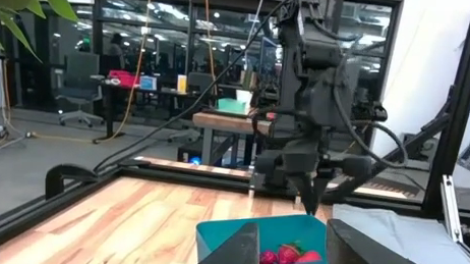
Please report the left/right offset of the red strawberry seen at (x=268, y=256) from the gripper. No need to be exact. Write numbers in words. Left one millimetre
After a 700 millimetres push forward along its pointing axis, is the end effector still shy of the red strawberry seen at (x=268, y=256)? No
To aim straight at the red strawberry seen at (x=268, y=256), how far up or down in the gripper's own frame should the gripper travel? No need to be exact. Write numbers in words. Down two hundred nine millimetres
